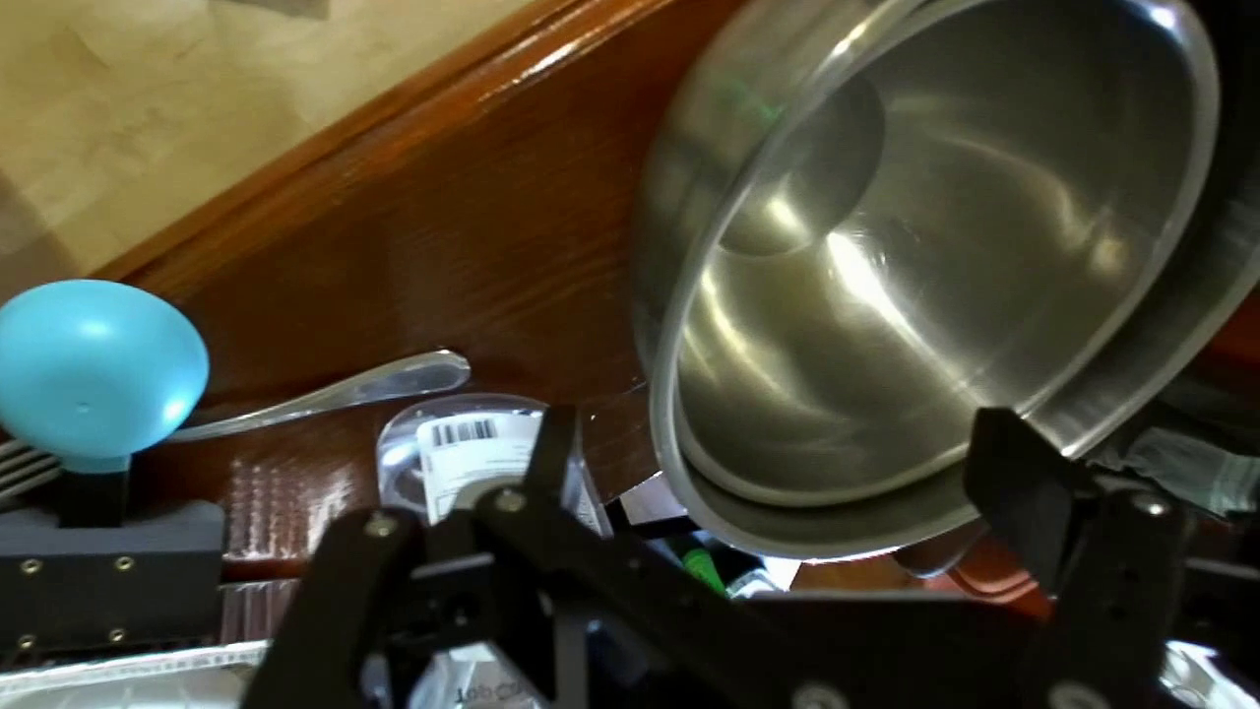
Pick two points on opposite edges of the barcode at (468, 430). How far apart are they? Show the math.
Actual size ≈ 2.9 cm
Endpoints: (432, 437), (495, 426)
Size in the image = √((495 - 432)² + (437 - 426)²) = 64 px
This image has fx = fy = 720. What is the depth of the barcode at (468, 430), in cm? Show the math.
Distance from the camera = focal length · actual size / size in the image = 720 · 2.9 / 64 = 32.6 cm
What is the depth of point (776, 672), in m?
0.072
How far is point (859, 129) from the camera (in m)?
0.334
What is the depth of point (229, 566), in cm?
38.0
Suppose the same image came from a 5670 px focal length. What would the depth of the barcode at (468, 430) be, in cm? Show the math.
Distance from the camera = focal length · actual size / size in the image = 5670 · 2.9 / 64 = 256.9 cm
